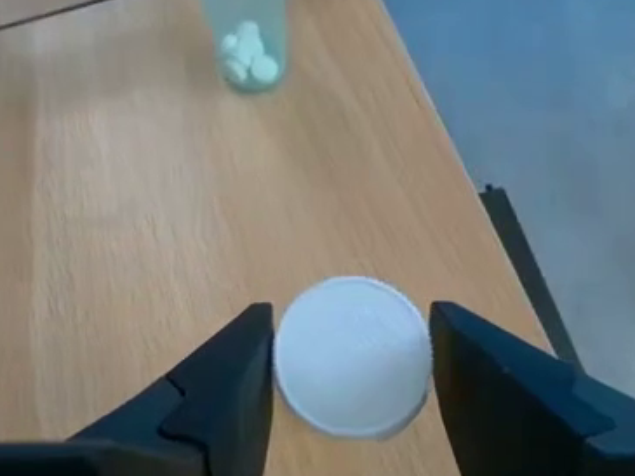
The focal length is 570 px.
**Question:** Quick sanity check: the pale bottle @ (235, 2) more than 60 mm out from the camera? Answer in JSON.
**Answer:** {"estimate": true}

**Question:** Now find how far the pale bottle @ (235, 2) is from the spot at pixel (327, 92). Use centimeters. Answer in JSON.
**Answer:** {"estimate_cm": 4.4}

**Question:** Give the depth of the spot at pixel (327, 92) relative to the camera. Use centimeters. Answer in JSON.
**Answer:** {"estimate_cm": 17.5}

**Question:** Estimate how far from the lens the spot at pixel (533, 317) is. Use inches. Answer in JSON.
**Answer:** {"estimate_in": 6.0}

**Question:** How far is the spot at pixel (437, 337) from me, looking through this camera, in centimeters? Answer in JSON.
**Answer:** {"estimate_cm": 10.1}

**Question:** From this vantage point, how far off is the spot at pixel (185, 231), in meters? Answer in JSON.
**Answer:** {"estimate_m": 0.160}

